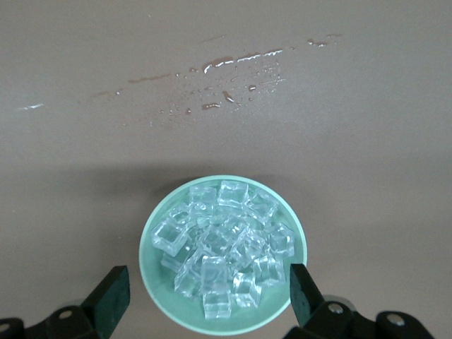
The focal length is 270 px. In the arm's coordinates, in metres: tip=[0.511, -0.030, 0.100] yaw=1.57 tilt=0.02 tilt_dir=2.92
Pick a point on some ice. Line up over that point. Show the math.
Ice: pixel (222, 244)
Spot straight below the gripper: (213, 232)
Error right in the picture ≈ 0.007 m
Error up in the picture ≈ -0.012 m
Picture right, in the arm's axes = (cos(yaw), sin(yaw)) = (cos(1.57), sin(1.57)) = (0.001, 1.000)
Picture up, in the arm's axes = (-sin(yaw), cos(yaw)) = (-1.000, 0.001)
Move = error right · picture right + error up · picture up = 0.007 · (0.001, 1.000) + (-0.012) · (-1.000, 0.001) = (0.012, 0.007) m
Target = tip + move = (0.511, -0.030) + (0.012, 0.007) = (0.523, -0.023) m
Distance to move = √(0.012² + 0.007²) = 0.014 m
Lined up before moving (within 0.02 m)? 0.014 < 0.02, so yes
